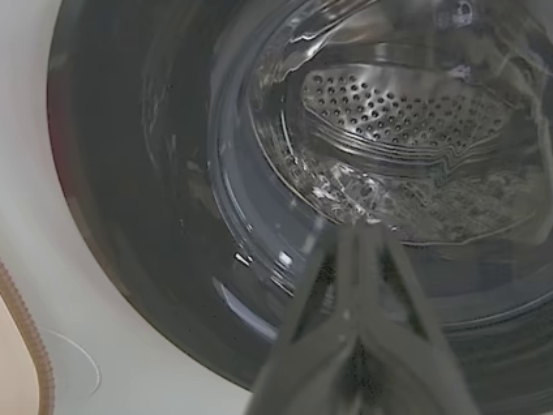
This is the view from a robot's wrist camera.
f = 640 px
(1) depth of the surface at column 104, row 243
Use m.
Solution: Roughly 0.515 m
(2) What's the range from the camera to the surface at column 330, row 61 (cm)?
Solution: Roughly 47.7 cm
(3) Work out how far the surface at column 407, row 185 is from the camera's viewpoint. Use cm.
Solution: Roughly 52.8 cm
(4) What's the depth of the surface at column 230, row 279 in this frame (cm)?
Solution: Roughly 54.3 cm
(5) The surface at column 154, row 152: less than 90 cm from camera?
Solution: Yes
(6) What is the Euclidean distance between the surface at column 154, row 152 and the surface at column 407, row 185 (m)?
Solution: Roughly 0.205 m
